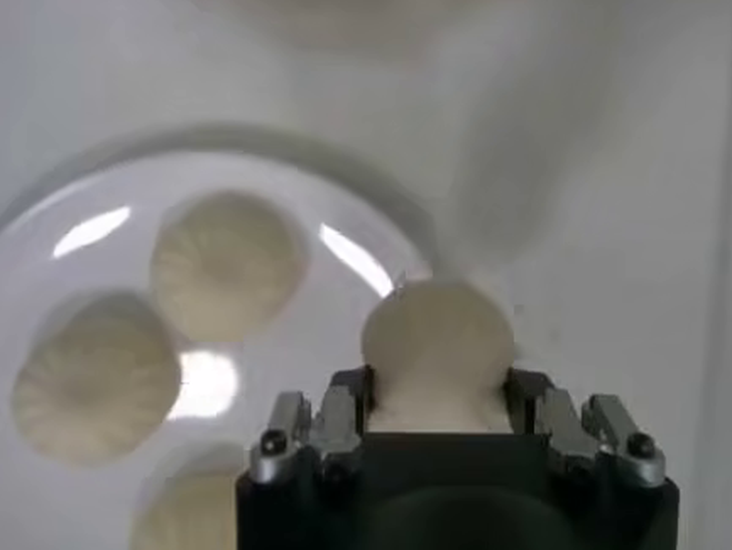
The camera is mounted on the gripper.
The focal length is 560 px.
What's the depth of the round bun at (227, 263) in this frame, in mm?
~385 millimetres.
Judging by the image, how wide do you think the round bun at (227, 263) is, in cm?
~10.1 centimetres.
